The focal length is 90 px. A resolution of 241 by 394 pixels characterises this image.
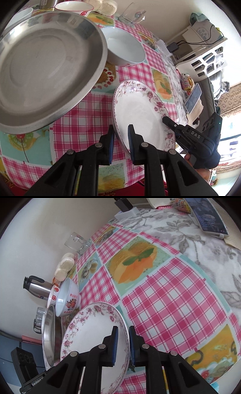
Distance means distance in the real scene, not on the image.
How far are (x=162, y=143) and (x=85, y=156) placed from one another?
18.6 cm

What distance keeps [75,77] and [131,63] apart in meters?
0.096

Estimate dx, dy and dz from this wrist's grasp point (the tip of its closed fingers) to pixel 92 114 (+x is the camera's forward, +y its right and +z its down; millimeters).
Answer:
(16, -44, -17)

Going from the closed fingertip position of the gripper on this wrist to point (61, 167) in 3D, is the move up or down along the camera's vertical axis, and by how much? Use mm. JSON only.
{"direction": "down", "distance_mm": 17}

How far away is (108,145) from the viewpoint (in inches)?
3.18

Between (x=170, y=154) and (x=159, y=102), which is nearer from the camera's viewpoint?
(x=170, y=154)

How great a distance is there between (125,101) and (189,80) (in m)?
0.511

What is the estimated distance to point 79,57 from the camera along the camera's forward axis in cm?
13.0

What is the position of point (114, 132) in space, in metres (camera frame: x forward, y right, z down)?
(0.108, -0.006, 0.034)

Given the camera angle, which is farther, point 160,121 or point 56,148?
point 160,121

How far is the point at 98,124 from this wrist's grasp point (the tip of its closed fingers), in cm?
3.9

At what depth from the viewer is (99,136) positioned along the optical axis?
14.2 cm

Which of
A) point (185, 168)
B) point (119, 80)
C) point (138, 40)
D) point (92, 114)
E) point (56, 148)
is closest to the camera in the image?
point (185, 168)

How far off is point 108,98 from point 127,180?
17.5 centimetres

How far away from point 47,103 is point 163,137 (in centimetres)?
23.7

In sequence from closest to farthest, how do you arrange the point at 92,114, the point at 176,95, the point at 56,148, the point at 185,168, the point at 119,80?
the point at 185,168, the point at 56,148, the point at 92,114, the point at 119,80, the point at 176,95

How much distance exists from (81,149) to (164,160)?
0.115 m

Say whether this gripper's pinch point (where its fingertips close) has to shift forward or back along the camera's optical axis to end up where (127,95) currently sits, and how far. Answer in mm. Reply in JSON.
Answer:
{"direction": "forward", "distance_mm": 47}

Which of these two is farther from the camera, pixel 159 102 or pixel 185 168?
pixel 159 102

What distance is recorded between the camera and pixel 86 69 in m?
0.121

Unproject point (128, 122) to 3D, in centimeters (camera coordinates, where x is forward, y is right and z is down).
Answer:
(16.3, 1.5, 3.3)

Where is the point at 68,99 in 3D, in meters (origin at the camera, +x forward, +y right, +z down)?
(0.083, -0.051, -0.004)

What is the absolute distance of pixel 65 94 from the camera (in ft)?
0.341

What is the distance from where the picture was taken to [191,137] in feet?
0.420

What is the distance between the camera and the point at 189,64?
0.399 meters

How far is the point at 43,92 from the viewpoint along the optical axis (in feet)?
0.299

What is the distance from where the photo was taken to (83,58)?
129 mm
